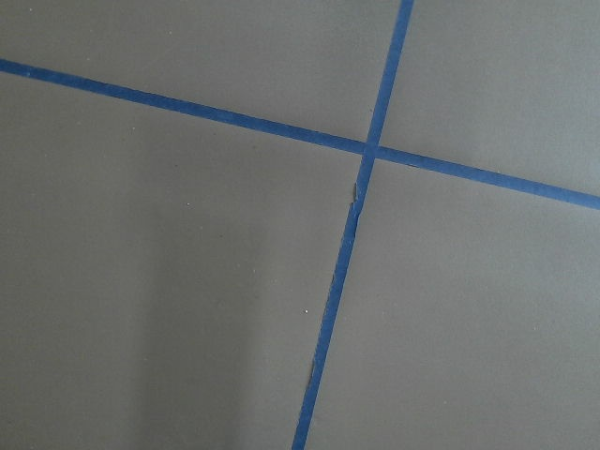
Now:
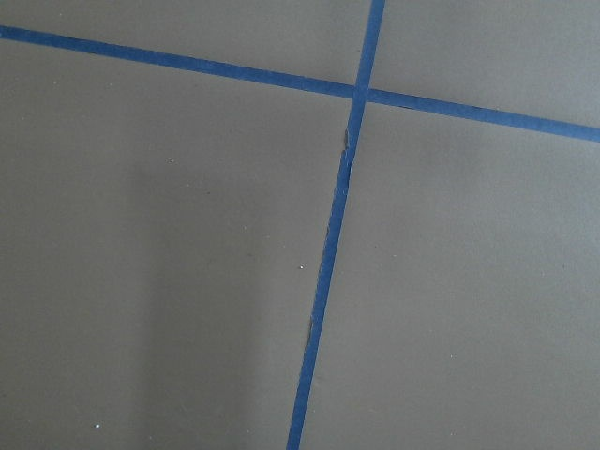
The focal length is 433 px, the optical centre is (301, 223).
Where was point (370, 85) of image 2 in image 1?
[380, 143]
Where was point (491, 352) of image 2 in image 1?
[483, 401]
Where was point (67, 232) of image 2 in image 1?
[81, 267]
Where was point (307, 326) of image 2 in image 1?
[308, 368]
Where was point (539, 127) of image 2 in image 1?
[536, 190]
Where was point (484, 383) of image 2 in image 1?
[474, 430]
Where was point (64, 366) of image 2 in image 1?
[70, 396]
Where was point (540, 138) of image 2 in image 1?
[536, 201]
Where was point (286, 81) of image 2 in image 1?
[301, 134]
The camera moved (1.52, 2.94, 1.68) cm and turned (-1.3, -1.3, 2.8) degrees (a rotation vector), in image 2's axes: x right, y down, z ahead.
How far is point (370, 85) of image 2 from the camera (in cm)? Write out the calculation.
Match in image 1: (380, 143)
Lens distortion: small
Corrected for the turn = (380, 143) rotated by (1.3, 1.3, -2.8) degrees = (386, 128)
Shift in y = 128 − 85 = 43 px
Pixels from centre = 128 − 223 = -95 px
Depth = (focal length × move down − pixels from centre × move ahead) / shift = (433 × 2.94 − (-95) × 1.68) / 43 = (1273.02 − (-159.6)) / 43 = 1432.62 / 43 = 33.3 cm
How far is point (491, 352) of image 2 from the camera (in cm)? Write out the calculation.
Match in image 1: (483, 401)
Lens distortion: small
Corrected for the turn = (483, 401) rotated by (1.3, 1.3, -2.8) degrees = (501, 382)
Shift in y = 382 − 352 = 30 px
Pixels from centre = 382 − 223 = 159 px
Depth = (focal length × move down − pixels from centre × move ahead) / shift = (433 × 2.94 − 159 × 1.68) / 30 = (1273.02 − 267.12) / 30 = 1005.9 / 30 = 33.5 cm
